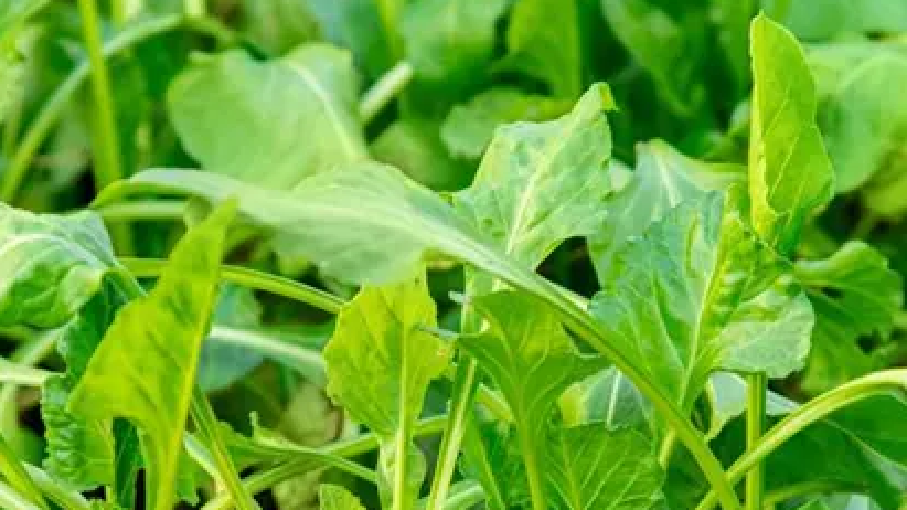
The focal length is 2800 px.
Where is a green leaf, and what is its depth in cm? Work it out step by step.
Position in the image: (340, 221)
Edge pixels: (107, 190), (526, 274)
Apparent size = sqrt((526 - 107)^2 + (274 - 190)^2) = 427 px
True size: about 15.3 cm
Depth = focal length * true size / apparent size = 2800 * 15.3 / 427 = 100.3 cm
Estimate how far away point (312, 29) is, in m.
1.608
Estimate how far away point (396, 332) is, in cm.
107.4
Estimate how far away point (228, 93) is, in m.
1.430
